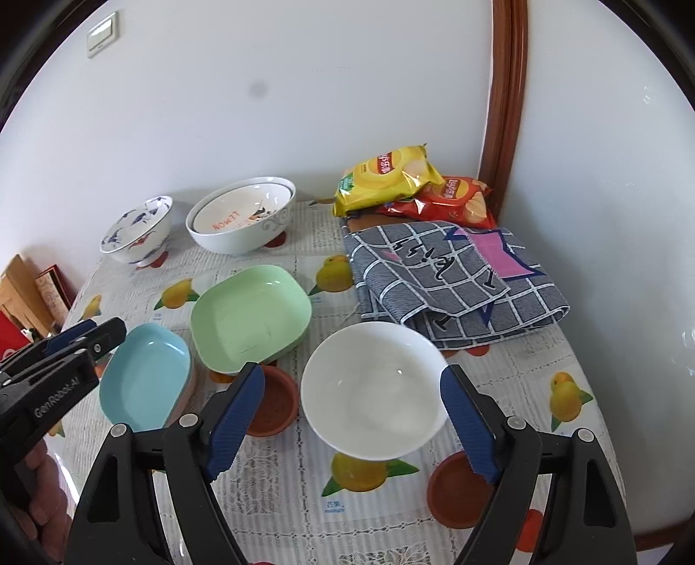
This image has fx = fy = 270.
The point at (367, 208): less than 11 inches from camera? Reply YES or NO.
NO

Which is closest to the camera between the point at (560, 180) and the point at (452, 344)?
the point at (452, 344)

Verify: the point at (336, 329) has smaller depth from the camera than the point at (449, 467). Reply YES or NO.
NO

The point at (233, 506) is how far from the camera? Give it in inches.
around 6.8 inches

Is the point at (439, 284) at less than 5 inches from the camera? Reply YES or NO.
NO

